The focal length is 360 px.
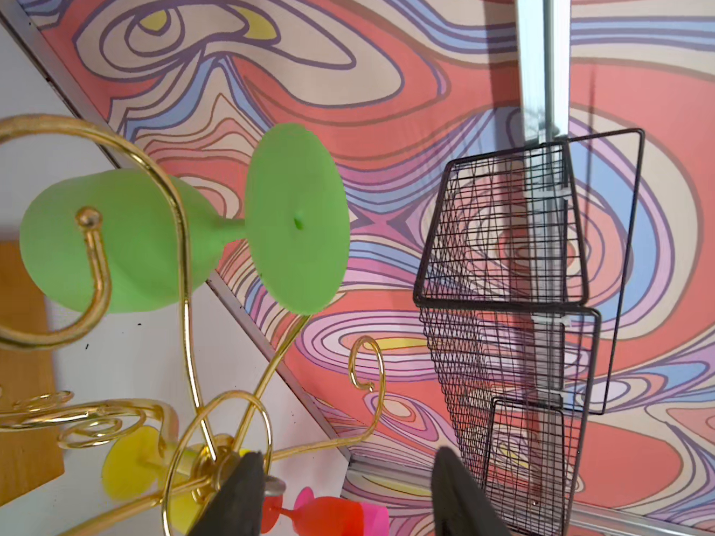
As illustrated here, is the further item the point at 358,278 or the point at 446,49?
the point at 358,278

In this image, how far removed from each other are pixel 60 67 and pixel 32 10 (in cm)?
4.9

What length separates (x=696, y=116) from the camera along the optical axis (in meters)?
0.286

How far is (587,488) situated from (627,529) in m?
0.100

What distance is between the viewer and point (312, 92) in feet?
1.144

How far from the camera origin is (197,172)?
44.8 cm

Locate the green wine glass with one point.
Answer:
[113,252]

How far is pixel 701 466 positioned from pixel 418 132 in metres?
0.647

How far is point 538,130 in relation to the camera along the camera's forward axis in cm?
27.5

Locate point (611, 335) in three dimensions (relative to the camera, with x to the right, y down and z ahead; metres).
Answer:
(0.307, 0.077, 0.454)

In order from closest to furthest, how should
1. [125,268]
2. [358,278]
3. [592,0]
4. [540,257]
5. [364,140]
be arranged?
[125,268]
[592,0]
[540,257]
[364,140]
[358,278]

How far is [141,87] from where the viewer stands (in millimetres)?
386

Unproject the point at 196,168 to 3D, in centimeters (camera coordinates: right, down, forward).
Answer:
(-20.2, -11.6, 44.4)

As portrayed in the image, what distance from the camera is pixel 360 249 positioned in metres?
0.472

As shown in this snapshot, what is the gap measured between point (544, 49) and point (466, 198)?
0.155 metres

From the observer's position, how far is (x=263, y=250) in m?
0.133

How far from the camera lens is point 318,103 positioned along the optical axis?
354 millimetres

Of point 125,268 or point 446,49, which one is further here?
point 446,49
